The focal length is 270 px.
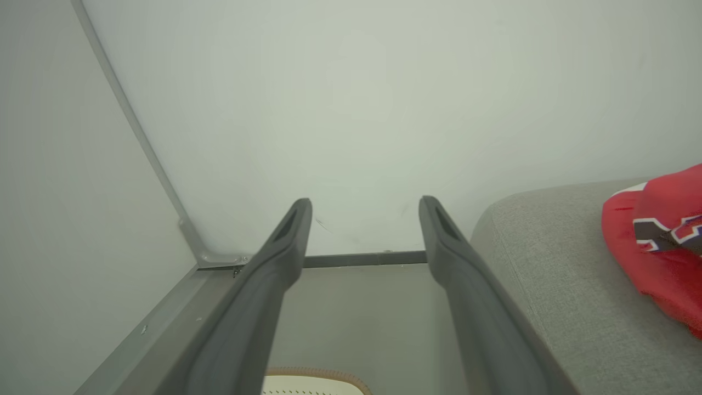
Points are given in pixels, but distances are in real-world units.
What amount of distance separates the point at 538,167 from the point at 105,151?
116.6cm

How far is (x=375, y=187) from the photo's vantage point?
2.526ft

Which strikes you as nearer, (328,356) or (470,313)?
(470,313)

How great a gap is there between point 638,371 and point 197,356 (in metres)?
0.30

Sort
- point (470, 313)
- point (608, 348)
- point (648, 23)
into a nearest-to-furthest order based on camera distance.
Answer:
point (470, 313) < point (608, 348) < point (648, 23)

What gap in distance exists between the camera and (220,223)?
0.95m

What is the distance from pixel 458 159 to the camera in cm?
68.8

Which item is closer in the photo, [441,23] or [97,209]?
[441,23]

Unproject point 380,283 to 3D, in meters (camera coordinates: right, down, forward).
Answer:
(0.091, 0.206, 0.862)

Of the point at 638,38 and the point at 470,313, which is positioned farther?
the point at 638,38

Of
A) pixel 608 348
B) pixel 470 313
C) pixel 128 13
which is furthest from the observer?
pixel 128 13

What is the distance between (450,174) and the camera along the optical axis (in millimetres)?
711

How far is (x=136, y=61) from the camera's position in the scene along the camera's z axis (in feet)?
2.33

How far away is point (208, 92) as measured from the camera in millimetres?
718

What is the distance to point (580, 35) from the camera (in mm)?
506

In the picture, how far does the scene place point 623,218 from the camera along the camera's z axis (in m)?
0.27

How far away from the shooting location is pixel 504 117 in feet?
2.02

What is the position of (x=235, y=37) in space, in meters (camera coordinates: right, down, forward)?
(-0.279, -0.432, 0.633)

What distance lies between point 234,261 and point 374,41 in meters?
0.85

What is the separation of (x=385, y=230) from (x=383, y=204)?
0.09 metres

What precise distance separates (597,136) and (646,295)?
20.98 inches

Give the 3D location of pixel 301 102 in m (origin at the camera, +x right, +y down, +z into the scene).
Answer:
(-0.129, -0.294, 0.684)

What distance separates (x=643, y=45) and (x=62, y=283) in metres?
1.36
